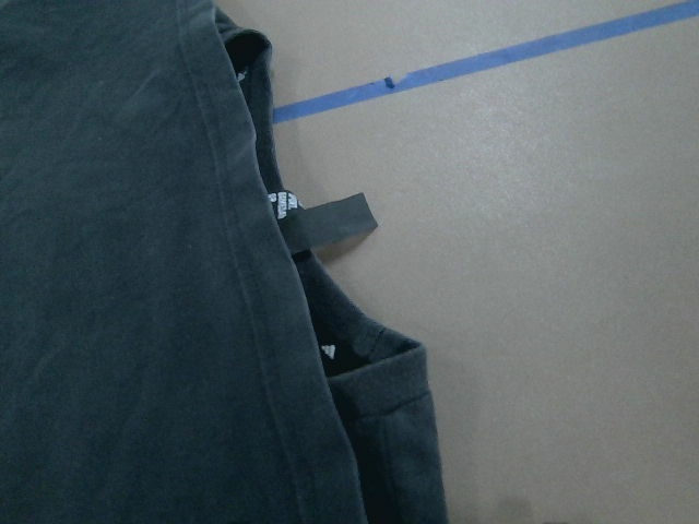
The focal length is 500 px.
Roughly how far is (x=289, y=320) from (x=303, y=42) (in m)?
0.16

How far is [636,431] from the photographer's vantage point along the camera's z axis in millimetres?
161

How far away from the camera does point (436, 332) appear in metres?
0.19

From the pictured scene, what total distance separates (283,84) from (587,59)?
14.3 centimetres

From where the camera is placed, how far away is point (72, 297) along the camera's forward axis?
0.703 feet

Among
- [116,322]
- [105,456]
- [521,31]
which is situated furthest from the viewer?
[521,31]

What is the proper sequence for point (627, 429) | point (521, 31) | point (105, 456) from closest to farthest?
point (627, 429)
point (105, 456)
point (521, 31)

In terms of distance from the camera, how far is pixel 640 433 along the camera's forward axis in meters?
0.16

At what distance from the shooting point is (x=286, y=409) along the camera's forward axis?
175mm

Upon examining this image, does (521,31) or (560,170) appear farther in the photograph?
(521,31)

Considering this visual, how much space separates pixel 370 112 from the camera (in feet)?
0.78

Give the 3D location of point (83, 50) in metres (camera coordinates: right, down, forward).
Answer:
(-0.146, -0.115, 0.276)

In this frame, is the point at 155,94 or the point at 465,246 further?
the point at 155,94

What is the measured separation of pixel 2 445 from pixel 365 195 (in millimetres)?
172

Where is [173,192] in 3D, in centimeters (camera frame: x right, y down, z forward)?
(-8.0, -3.0, 22.7)

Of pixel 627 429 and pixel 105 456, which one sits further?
pixel 105 456

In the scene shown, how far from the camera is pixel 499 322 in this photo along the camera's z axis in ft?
0.60

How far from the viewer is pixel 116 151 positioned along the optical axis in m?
0.24

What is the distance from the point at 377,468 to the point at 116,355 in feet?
0.36

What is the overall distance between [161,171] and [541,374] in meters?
0.18

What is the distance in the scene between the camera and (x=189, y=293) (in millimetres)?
204

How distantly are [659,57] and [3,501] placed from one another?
0.32 metres

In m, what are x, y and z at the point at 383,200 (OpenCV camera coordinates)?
(0.014, -0.026, 0.214)
